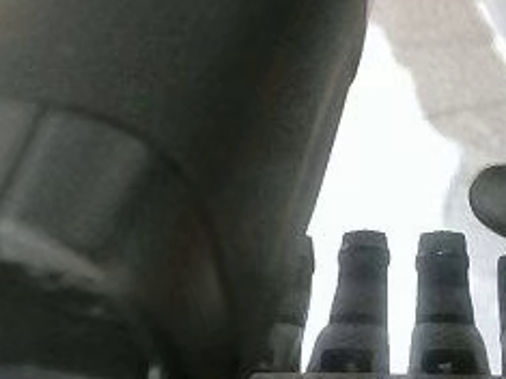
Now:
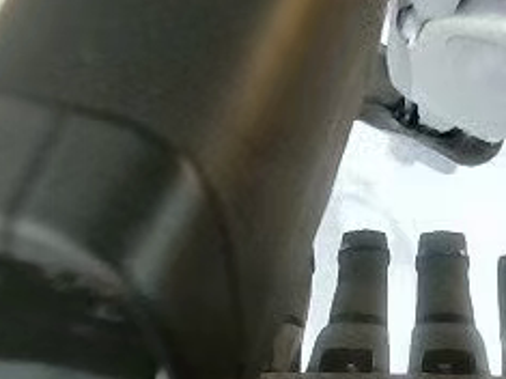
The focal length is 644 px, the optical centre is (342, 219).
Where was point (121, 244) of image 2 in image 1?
on the gripper
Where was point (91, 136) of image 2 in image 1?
on the gripper
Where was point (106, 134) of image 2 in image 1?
on the gripper
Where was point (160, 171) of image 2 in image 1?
on the gripper
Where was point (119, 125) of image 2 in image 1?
on the gripper
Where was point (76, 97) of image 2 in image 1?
on the gripper
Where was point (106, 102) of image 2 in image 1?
on the gripper
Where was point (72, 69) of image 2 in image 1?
on the gripper
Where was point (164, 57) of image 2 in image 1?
on the gripper
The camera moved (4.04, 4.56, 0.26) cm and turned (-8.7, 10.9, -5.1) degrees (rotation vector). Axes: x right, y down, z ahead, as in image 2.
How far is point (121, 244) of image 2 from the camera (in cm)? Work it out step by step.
Match in image 1: it moves with the camera, so can't triangulate
Depth ~ 5.0 cm
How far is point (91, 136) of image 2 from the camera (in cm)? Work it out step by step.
Match in image 1: it moves with the camera, so can't triangulate
Depth ~ 5.1 cm
